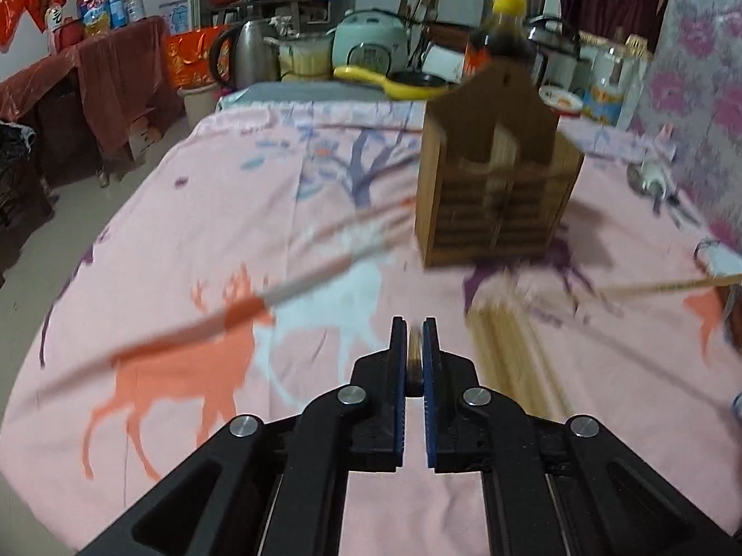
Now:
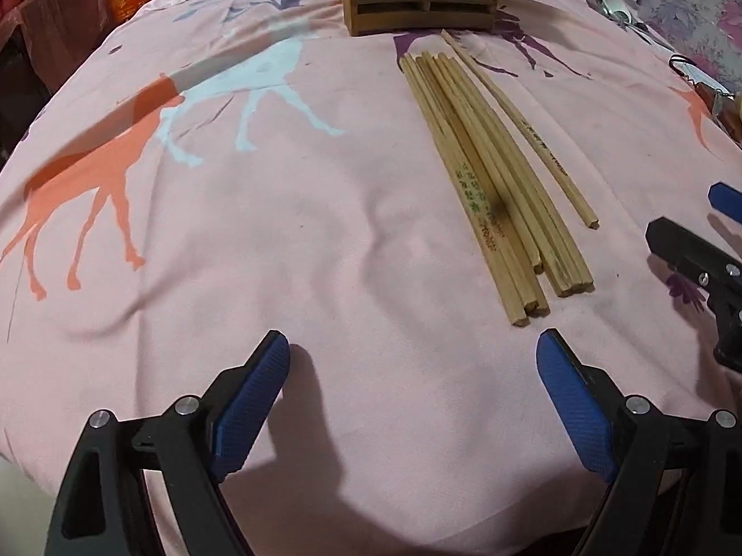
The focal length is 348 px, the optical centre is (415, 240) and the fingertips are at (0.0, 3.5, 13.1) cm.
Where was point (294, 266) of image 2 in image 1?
[397, 514]
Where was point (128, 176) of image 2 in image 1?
[236, 400]
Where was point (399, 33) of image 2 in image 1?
[466, 270]
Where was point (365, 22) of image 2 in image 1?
[437, 257]
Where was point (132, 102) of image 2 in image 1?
[225, 312]
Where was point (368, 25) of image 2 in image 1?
[439, 257]
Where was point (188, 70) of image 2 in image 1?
[277, 290]
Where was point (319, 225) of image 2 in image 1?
[410, 488]
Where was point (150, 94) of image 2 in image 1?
[242, 308]
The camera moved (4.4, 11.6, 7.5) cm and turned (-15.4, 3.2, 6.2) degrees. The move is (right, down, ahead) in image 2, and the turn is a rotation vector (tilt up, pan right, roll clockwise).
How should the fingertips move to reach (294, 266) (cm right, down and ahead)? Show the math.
Same point in image 1: (397, 514)
Lens distortion: too large to triangulate
Estimated depth: about 13.9 cm
Right of the camera: about -5.1 cm
Down from the camera: about 1.1 cm
Offset = (right, down, depth) - fingertips = (-5.1, 1.1, 13.9) - (0.0, 3.5, 13.1) = (-5.1, -2.4, 0.8) cm
Between the fingers? no
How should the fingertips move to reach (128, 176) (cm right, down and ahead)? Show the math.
Same point in image 1: (236, 400)
Lens distortion: too large to triangulate
Estimated depth: about 16.2 cm
Right of the camera: about -18.2 cm
Down from the camera: about -4.1 cm
Offset = (right, down, depth) - fingertips = (-18.2, -4.1, 16.2) - (0.0, 3.5, 13.1) = (-18.2, -7.6, 3.1) cm
Between the fingers? no
